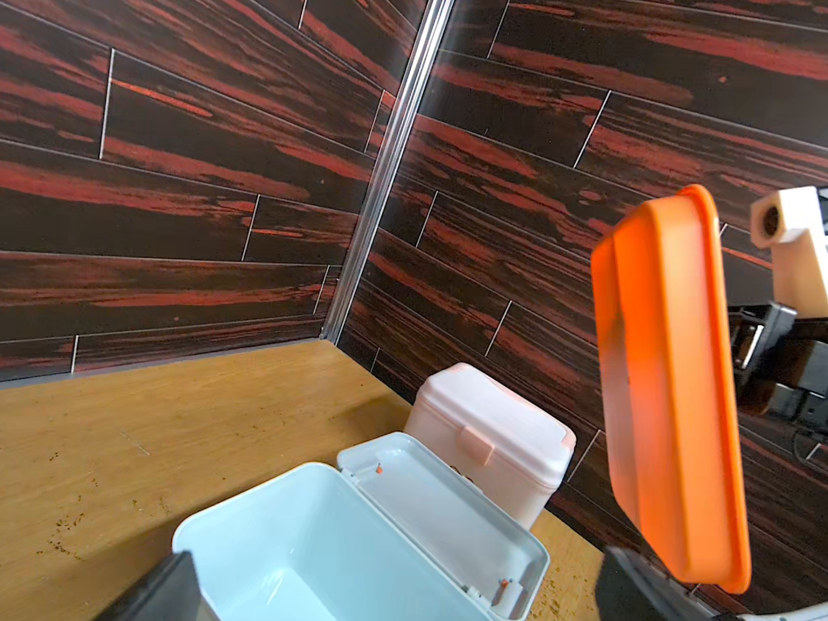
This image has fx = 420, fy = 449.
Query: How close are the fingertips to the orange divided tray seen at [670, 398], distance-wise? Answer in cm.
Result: ~20.6cm
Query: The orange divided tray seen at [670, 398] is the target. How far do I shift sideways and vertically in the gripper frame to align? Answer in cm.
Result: right: 15.4cm, then down: 4.5cm
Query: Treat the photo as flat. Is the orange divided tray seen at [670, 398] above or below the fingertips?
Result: above
